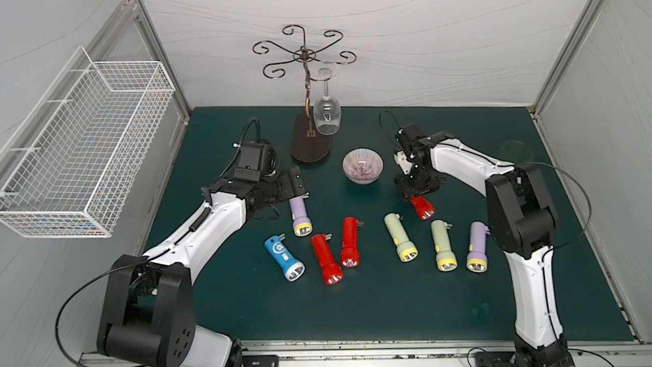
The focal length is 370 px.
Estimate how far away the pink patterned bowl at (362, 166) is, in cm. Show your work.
Edges: (341, 166), (384, 166)
Real size: about 12.1 cm
Size in the image = 384 - 341 = 43 px
Distance from the camera = focal length * real size / size in the image = 370 * 12.1 / 43 = 104.1 cm
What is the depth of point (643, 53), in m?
0.84
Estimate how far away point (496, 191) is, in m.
0.58
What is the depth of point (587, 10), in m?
0.99
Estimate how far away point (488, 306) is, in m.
0.84
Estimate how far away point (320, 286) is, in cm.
86.9
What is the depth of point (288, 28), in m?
0.98
